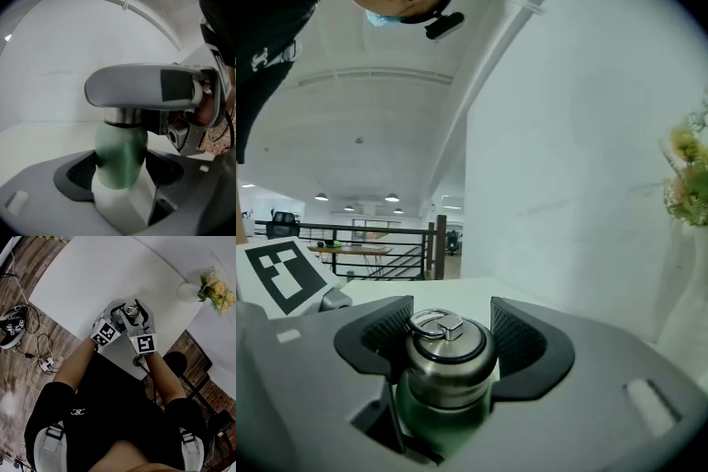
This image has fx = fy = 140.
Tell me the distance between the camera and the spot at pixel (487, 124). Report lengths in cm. 72.8 cm
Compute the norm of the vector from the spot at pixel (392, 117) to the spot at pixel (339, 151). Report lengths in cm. 234.0 cm
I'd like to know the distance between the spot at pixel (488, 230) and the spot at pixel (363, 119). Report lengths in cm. 375.0 cm
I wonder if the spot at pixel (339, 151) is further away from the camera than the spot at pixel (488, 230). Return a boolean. true
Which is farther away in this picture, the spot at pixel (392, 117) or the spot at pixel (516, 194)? the spot at pixel (392, 117)
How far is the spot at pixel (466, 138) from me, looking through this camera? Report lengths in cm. 104.4 cm
